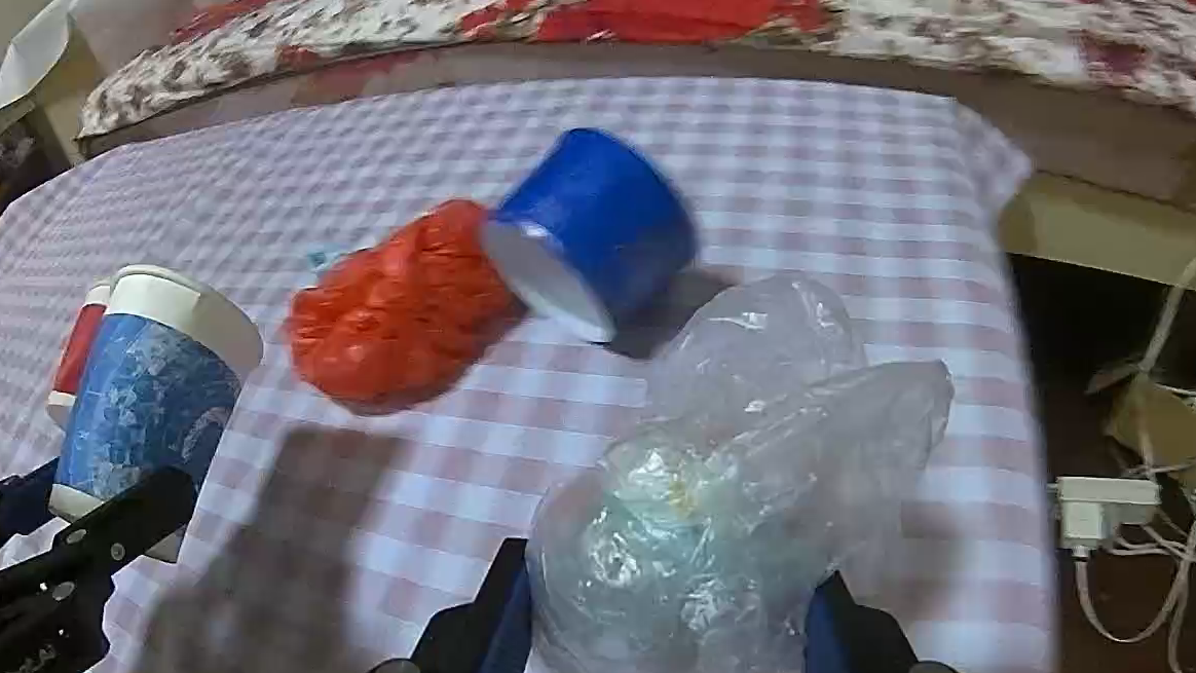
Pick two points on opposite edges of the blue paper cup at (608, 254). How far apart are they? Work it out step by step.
True size ≈ 6.9 cm
Edge pixels: (529, 175), (652, 298)
Size in pixels = √((652 − 529)² + (298 − 175)²) = 174 px
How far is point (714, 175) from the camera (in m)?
0.343
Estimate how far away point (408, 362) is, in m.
0.247
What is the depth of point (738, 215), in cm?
31.6
